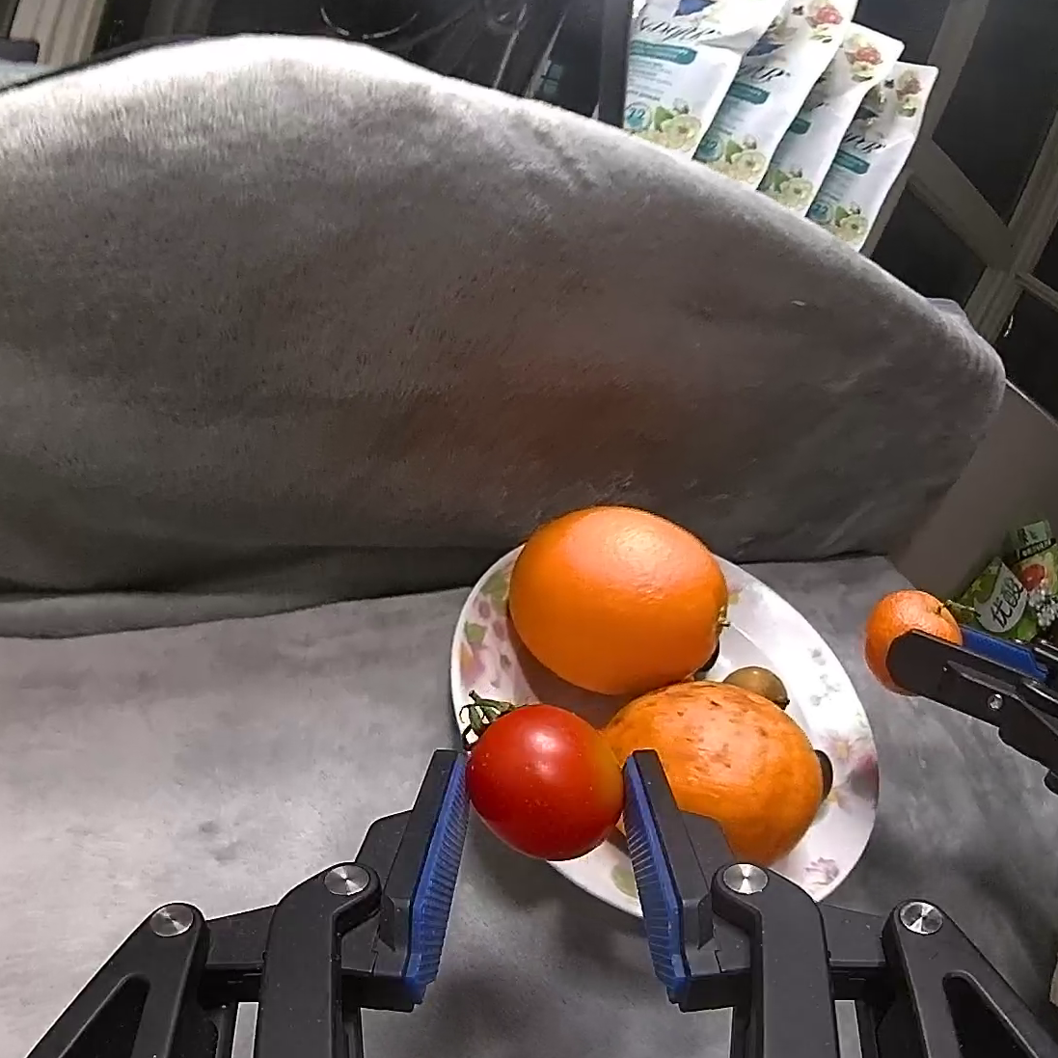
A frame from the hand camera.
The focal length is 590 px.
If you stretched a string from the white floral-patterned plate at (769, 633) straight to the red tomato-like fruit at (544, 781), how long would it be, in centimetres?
The distance separating the white floral-patterned plate at (769, 633) and the red tomato-like fruit at (544, 781) is roughly 19.2 cm.
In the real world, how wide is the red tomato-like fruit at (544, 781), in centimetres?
The width of the red tomato-like fruit at (544, 781) is 3.2 cm.
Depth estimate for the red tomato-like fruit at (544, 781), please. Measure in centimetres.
The red tomato-like fruit at (544, 781) has a depth from the camera of 10.9 cm.
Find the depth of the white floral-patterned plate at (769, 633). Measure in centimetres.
The z-distance from the camera to the white floral-patterned plate at (769, 633) is 26.8 cm.
